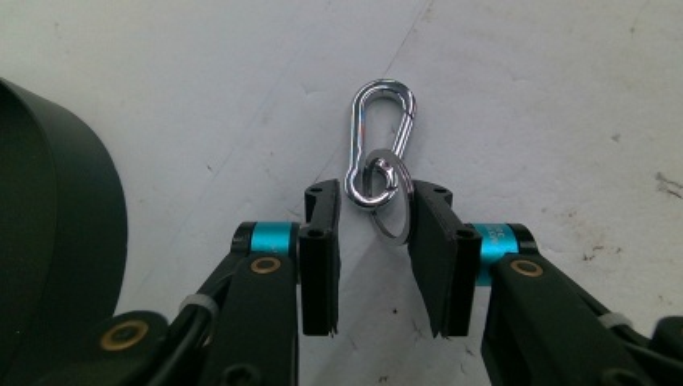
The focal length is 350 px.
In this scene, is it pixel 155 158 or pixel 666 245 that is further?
pixel 155 158

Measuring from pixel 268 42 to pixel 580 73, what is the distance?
0.12 m

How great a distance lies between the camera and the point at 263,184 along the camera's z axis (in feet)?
0.43

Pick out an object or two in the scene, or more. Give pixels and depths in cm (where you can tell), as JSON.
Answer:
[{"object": "small key ring", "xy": [389, 238]}, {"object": "silver carabiner", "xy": [356, 145], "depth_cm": 12.4}]

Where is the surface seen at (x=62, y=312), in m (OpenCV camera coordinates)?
(-0.084, 0.036, 0.105)

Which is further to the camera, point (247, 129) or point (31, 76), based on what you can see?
point (31, 76)

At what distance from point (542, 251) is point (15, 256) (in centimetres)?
19.4

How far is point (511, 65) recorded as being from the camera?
128 mm

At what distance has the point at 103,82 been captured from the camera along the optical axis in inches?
5.95

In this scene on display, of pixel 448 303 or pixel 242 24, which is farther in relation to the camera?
pixel 242 24

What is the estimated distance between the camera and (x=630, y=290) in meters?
0.10

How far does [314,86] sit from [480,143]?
0.216ft

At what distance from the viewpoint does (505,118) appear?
12.3 centimetres

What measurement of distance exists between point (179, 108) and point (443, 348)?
0.13 meters

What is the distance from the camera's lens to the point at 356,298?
11.6cm

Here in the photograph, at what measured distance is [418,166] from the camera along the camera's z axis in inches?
4.86

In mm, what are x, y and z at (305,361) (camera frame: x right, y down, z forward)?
(-12, 55, 113)

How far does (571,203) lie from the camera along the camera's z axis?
11.4 centimetres
